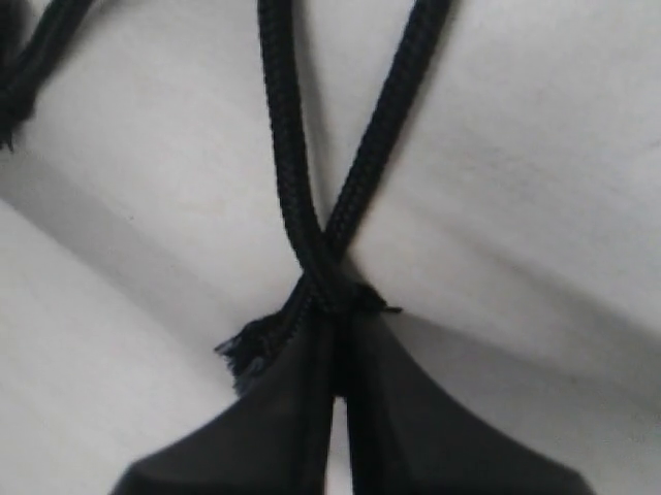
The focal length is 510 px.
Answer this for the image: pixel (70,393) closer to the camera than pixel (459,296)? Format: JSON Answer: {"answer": false}
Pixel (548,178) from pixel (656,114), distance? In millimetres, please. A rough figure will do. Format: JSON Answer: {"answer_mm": 20}
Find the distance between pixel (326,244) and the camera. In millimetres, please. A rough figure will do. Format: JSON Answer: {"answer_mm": 116}
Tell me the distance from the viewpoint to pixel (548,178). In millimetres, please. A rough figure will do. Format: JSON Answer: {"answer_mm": 100}
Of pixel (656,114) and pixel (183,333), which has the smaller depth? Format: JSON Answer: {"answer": "pixel (656,114)"}
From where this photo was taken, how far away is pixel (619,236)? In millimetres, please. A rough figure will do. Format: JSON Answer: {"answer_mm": 98}
